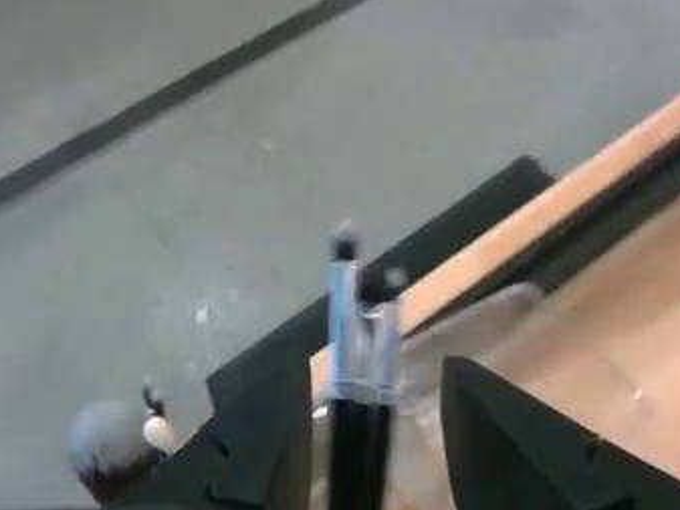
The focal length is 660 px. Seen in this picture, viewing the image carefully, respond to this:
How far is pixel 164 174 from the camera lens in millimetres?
1427

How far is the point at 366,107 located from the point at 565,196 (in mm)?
1228

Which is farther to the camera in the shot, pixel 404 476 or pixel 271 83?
pixel 271 83

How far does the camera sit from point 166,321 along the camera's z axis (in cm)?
124.8

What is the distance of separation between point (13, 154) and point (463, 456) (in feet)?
5.279

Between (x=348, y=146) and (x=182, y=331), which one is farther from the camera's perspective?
(x=348, y=146)

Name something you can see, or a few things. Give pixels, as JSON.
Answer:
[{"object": "upright makeup brush", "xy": [356, 404]}]

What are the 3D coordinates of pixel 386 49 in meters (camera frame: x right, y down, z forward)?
(0.111, -0.495, 1.585)

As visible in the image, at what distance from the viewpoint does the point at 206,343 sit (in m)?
1.219

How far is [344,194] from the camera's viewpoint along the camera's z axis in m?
1.374

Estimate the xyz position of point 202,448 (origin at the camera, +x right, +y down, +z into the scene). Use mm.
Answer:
(-15, 21, 71)

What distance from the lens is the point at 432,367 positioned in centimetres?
26.3

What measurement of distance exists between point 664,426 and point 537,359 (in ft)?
0.177

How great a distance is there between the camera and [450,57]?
1.559 metres

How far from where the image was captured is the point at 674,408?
0.860ft

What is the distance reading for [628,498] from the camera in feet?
0.202

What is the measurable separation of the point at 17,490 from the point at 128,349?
0.992 ft

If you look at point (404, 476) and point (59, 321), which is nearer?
point (404, 476)
